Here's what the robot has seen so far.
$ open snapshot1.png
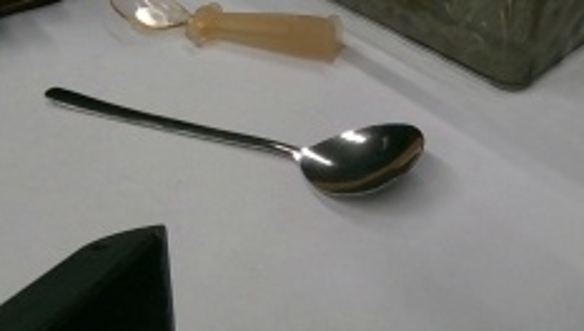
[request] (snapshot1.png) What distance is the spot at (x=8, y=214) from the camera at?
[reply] 8.8 inches
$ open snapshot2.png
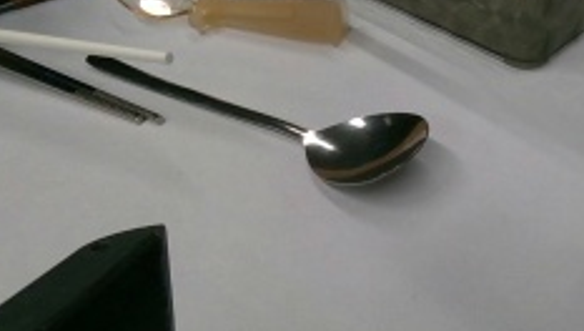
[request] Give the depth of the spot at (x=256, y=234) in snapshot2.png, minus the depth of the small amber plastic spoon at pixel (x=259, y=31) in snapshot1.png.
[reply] -3.6 inches
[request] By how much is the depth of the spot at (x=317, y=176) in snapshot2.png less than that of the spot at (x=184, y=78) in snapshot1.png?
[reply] 3.0 inches
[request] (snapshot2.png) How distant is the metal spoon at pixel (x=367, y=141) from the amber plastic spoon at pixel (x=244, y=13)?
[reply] 4.6 inches
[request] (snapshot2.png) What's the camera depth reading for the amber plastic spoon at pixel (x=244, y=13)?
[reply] 10.6 inches
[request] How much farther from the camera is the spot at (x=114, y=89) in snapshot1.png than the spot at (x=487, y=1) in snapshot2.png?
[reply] 2.4 inches
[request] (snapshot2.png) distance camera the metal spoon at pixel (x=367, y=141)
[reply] 7.2 inches
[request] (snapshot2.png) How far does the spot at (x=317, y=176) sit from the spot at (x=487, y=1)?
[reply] 3.9 inches
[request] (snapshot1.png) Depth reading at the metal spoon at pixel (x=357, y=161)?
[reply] 7.6 inches
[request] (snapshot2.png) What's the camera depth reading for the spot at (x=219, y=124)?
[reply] 9.0 inches
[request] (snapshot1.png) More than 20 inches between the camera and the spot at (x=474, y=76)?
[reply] no
